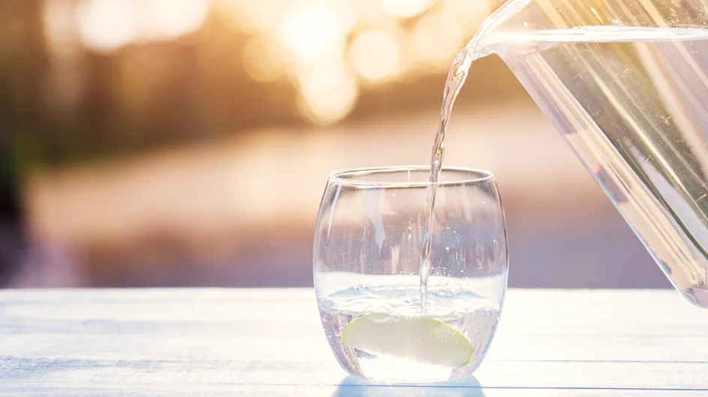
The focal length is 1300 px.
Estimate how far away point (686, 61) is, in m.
0.561
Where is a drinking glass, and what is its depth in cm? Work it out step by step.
Position in the image: (391, 271)
Edges: (408, 382), (411, 166)
Size in the image = sqrt((411 - 408)^2 + (382 - 166)^2) = 216 px
True size: about 9.5 cm
Depth = focal length * true size / size in the image = 1300 * 9.5 / 216 = 57.2 cm
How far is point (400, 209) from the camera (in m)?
0.568
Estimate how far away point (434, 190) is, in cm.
56.7
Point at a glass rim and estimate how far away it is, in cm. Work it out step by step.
Position in the image: (400, 168)
Edges: (329, 177), (493, 176)
Size in the image = sqrt((493 - 329)^2 + (177 - 176)^2) = 164 px
True size: about 7.5 cm
Depth = focal length * true size / size in the image = 1300 * 7.5 / 164 = 59.5 cm
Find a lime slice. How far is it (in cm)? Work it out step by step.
Position in the image: (409, 339)
Edges: (343, 330), (471, 350)
Size in the image = sqrt((471 - 343)^2 + (350 - 330)^2) = 130 px
True size: about 5.6 cm
Depth = focal length * true size / size in the image = 1300 * 5.6 / 130 = 56.0 cm
